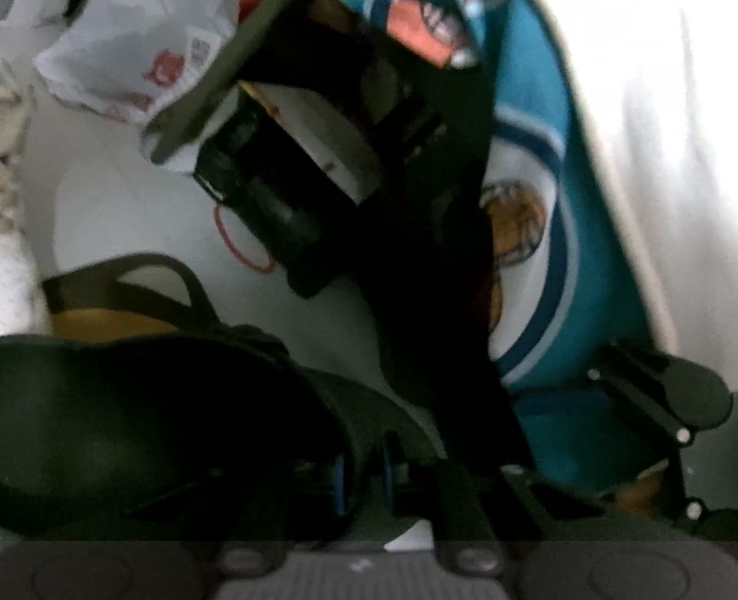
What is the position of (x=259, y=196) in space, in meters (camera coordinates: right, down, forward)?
(-0.116, -0.113, 0.405)

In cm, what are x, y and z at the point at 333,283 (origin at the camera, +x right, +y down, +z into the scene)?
(-4.5, -2.1, 49.5)

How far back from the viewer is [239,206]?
41.5cm

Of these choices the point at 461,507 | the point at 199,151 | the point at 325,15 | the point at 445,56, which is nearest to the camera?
the point at 461,507

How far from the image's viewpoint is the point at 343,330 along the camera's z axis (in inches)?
17.97

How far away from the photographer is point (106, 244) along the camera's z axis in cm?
28.1

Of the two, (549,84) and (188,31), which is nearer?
(549,84)

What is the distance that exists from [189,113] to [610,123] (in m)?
0.369

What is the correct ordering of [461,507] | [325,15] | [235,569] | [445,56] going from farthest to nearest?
[325,15], [445,56], [461,507], [235,569]

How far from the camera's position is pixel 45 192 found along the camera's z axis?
252 mm

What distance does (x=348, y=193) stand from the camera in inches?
15.79

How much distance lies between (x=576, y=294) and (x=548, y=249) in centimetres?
3.3

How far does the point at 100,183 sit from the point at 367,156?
328 mm

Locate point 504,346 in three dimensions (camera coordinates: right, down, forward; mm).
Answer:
(77, 25, 215)

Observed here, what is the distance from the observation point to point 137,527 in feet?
0.191

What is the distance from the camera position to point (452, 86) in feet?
0.662

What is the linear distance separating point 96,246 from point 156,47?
0.229 m

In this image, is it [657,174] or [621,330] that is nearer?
[657,174]

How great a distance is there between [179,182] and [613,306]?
16.53 inches

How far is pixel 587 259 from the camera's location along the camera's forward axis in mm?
197

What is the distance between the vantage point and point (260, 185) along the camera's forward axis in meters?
0.405

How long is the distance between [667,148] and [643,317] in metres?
0.101
